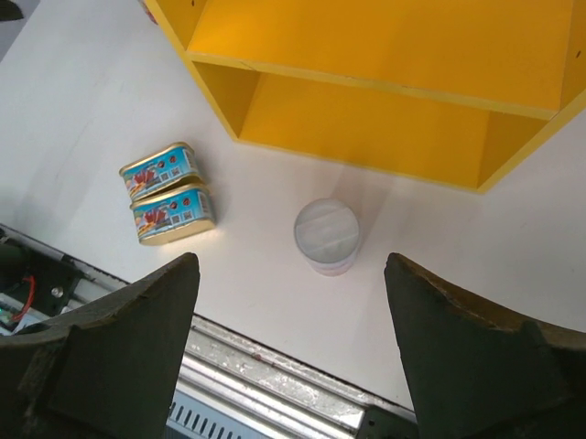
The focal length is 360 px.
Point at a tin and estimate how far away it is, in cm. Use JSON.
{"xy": [169, 168], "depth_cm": 46.0}
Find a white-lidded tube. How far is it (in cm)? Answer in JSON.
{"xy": [326, 224], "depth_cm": 34.4}
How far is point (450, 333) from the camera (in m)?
0.09
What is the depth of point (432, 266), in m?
0.44
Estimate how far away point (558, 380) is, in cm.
5.4
